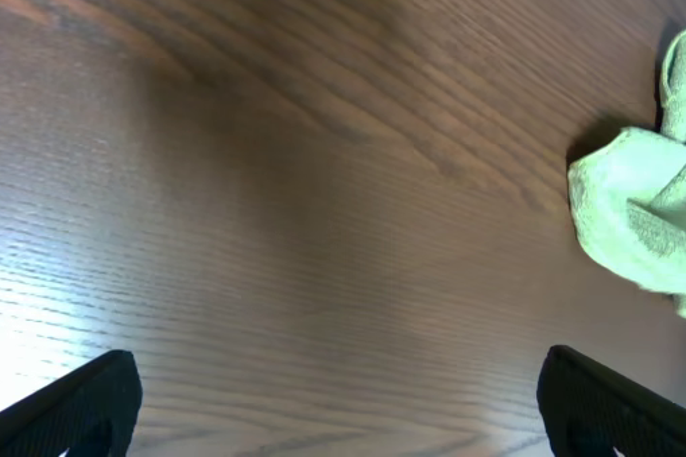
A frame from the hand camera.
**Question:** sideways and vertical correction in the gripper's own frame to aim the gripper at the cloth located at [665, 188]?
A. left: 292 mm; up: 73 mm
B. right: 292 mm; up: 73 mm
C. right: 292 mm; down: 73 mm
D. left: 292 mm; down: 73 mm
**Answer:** C

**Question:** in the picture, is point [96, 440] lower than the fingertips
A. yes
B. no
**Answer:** A

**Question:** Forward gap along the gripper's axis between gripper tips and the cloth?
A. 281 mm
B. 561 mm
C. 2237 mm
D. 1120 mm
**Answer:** A

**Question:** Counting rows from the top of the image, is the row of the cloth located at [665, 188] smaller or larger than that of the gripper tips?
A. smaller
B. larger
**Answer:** A

